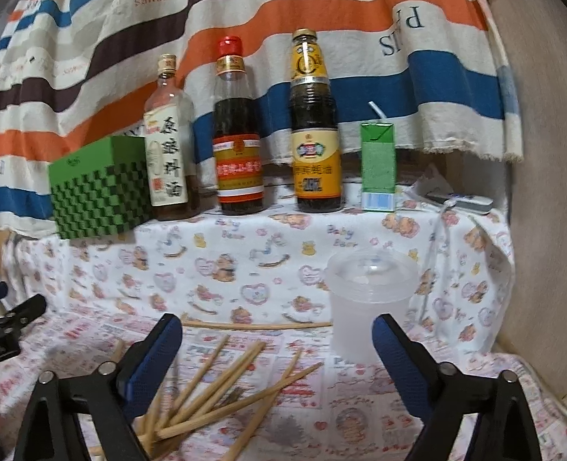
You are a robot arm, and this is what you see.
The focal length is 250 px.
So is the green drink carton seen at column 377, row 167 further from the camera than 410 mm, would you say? no
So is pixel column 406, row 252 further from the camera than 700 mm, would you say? no
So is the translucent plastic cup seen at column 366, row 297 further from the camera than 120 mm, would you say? yes
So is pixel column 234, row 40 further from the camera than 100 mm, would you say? yes
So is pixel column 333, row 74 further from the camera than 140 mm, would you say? yes
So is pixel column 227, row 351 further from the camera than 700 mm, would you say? no
